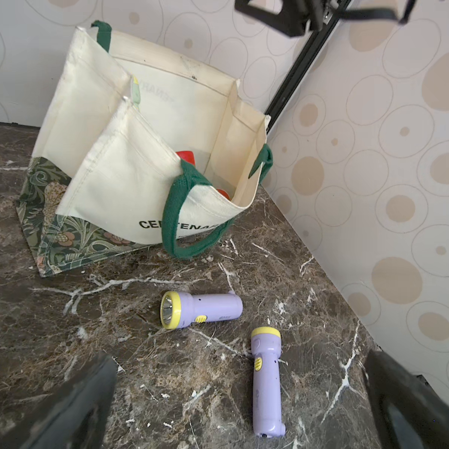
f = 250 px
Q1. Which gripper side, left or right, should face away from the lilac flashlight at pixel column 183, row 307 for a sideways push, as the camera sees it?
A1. right

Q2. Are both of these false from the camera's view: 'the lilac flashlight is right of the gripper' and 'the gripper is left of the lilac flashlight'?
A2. yes

